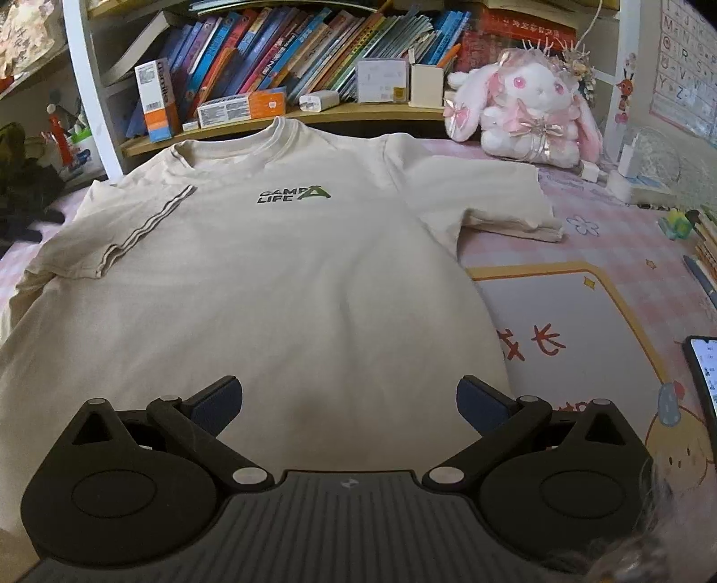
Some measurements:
nearer the camera, pixel <459, 524> or pixel <476, 254>: Pixel <459, 524>
Euclidean pixel <459, 524>–pixel <239, 233>: 29.2 cm
range pixel <504, 219> to pixel <435, 359>: 15.9 cm
depth to pixel <435, 359>: 19.1 cm
pixel <290, 128> depth: 41.0 cm
pixel <239, 233> camera depth: 29.2 cm
depth at pixel <504, 219>: 27.0 cm
pixel <472, 393> depth from viewpoint: 11.1 cm
